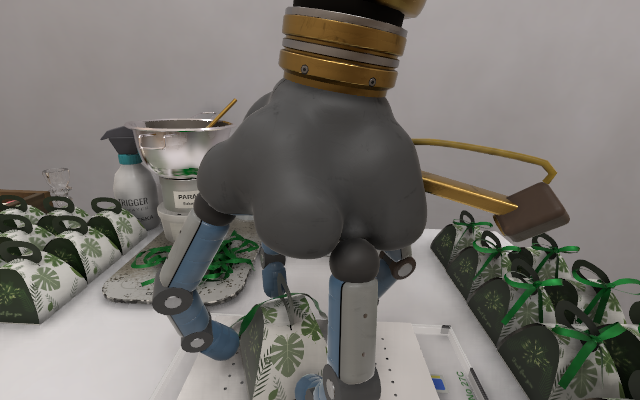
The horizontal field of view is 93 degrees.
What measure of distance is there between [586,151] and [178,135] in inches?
30.76

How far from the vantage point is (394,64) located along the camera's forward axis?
0.460ft

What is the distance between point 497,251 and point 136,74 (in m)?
0.691

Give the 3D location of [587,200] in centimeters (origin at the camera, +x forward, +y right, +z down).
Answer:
(67.8, 59.2, 0.1)

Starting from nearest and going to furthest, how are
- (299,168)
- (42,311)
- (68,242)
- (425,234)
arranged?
(299,168)
(42,311)
(68,242)
(425,234)

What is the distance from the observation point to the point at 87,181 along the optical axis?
67.8 centimetres

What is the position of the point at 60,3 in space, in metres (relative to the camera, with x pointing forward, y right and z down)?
(0.563, -0.477, -0.361)

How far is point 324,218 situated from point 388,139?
1.85 inches

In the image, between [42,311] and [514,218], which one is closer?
[514,218]

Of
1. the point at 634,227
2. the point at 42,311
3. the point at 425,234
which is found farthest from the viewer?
the point at 634,227

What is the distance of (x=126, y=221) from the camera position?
472 millimetres

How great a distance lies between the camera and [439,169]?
25.93 inches

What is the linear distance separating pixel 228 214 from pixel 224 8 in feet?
1.814

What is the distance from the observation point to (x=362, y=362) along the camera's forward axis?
139 millimetres

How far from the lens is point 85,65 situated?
59.8 centimetres

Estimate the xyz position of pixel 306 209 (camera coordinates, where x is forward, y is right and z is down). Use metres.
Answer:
(0.122, -0.005, 0.004)

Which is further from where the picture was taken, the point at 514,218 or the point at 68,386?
the point at 68,386

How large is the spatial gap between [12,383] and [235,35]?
57.2 centimetres

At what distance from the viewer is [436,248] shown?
19.20 inches

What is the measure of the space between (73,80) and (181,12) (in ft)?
0.856

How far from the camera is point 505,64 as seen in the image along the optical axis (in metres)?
0.588

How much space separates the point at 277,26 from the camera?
0.571m

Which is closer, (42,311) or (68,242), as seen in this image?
(42,311)
